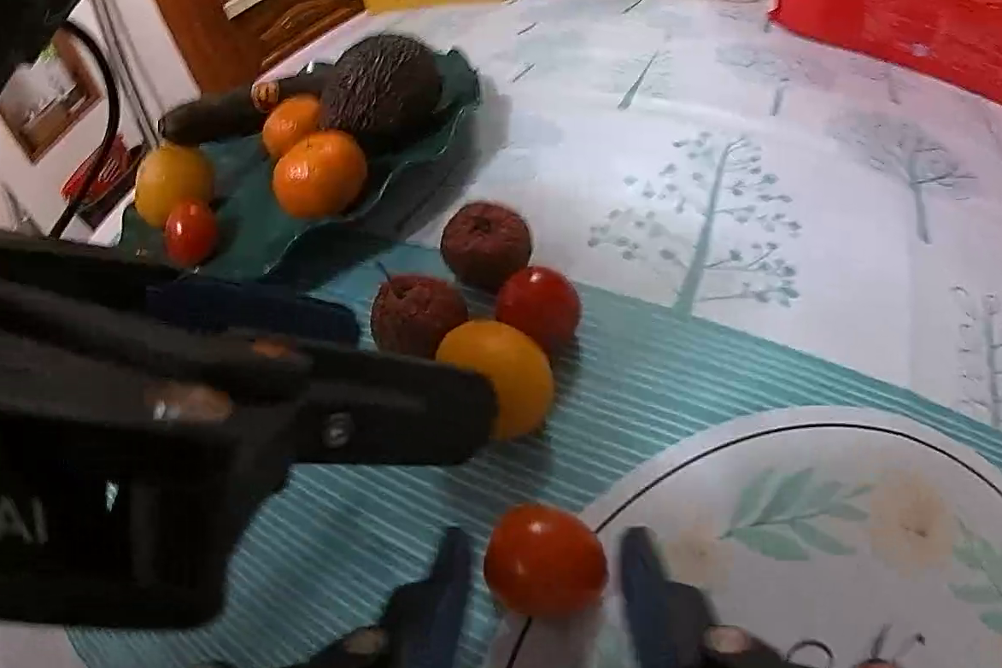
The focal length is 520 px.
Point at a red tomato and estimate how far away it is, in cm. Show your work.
Location: (535, 301)
Endpoints: (505, 282), (577, 327)
Size in pixels = √((577 − 505)² + (327 − 282)²) = 85 px
Physical size ≈ 2.6 cm
Distance = focal length × physical size / size in pixels = 520 × 2.6 / 85 = 15.9 cm
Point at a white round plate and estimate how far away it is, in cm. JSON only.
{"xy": [848, 536], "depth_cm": 12.8}
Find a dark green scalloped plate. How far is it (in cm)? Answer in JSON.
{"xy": [260, 235], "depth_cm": 22.5}
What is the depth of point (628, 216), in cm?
20.1
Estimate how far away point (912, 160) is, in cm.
21.0
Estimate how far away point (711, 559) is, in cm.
13.2
